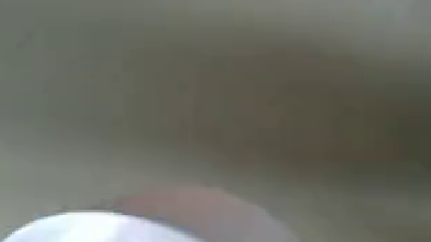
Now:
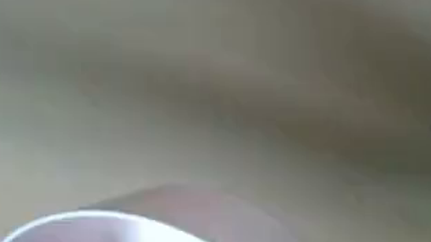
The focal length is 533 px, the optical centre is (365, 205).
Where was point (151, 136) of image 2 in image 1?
[152, 171]
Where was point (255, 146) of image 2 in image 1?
[256, 167]
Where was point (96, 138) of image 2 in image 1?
[100, 180]
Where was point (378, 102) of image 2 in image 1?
[369, 105]
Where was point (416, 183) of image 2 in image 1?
[423, 182]
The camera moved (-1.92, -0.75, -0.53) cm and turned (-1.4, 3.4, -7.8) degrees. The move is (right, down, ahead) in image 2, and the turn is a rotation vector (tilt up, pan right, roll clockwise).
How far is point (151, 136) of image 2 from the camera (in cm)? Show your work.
Match in image 1: (152, 171)
Lens distortion: small
Corrected for the turn = (152, 171) rotated by (1.4, -3.4, 7.8) degrees = (122, 125)
Disparity in x = 122 - 151 = -29 px
Pixels from centre = 122 - 365 = -243 px
Depth = (focal length * move right - pixels from centre * move ahead) / disparity = (533 * (-1.92) - (-243) * (-0.53)) / (-29) = (-1023.36 - 128.79) / (-29) = -1152.15 / (-29) = 39.7 cm
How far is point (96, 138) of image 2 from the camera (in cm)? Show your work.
Match in image 1: (100, 180)
Lens distortion: small
Corrected for the turn = (100, 180) rotated by (1.4, -3.4, 7.8) degrees = (66, 127)
Disparity in x = 66 - 96 = -30 px
Pixels from centre = 66 - 365 = -299 px
Depth = (focal length * move right - pixels from centre * move ahead) / disparity = (533 * (-1.92) - (-299) * (-0.53)) / (-30) = (-1023.36 - 158.47) / (-30) = -1181.83 / (-30) = 39.4 cm
